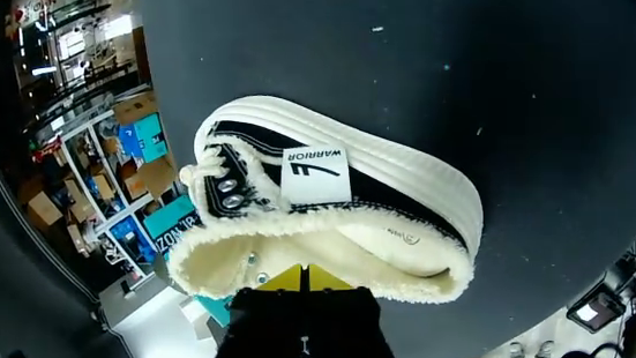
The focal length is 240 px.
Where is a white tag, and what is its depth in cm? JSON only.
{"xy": [314, 177], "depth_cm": 12.0}
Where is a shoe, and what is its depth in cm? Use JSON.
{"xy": [404, 258], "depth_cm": 12.7}
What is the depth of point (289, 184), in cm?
12.0
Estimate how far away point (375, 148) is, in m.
0.134
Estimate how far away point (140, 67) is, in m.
1.420
